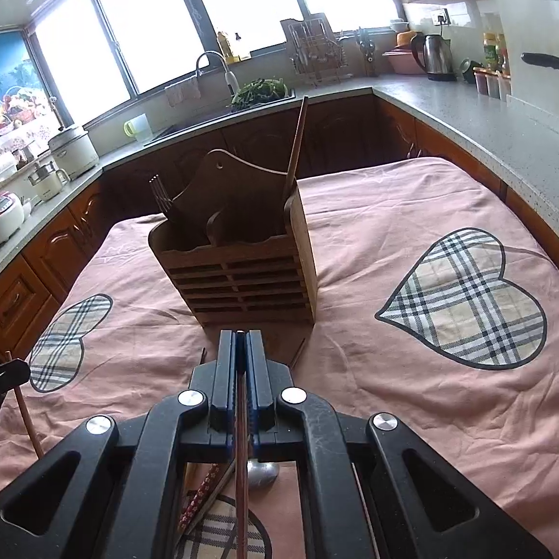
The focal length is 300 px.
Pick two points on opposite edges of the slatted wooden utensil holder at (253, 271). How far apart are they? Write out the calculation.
True span ≈ 18.7 cm
Edge pixels: (219, 149), (240, 322)
Apparent span = sqrt((240 - 219)^2 + (322 - 149)^2) = 174 px
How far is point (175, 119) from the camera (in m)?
1.763
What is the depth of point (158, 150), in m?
1.360
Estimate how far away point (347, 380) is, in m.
0.241
